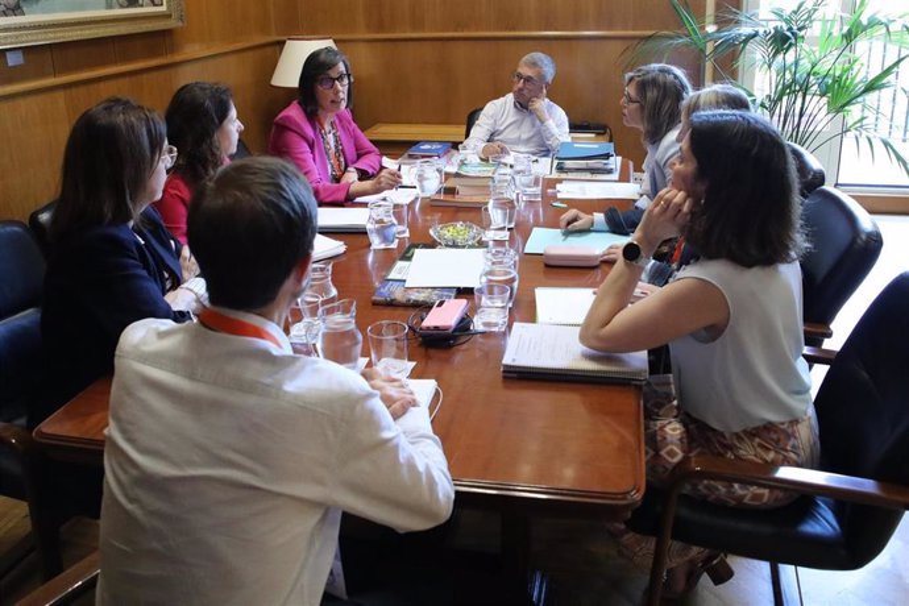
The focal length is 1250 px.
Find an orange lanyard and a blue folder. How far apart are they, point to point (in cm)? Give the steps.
Orange lanyard: pixel (236, 327), depth ~ 220.1 cm
Blue folder: pixel (585, 150), depth ~ 481.1 cm
Difference across the image ~ 108.7 cm
Depth difference = 481.1 - 220.1 = 261.0 cm
Distance = sqrt(difference across the image**2 + depth difference**2) = sqrt(108.7**2 + 261.0**2) = 282.7 cm
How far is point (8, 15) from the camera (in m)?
4.016
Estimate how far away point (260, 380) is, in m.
2.134
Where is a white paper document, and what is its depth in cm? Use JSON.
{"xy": [565, 356], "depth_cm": 280.6}
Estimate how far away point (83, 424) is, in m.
2.651
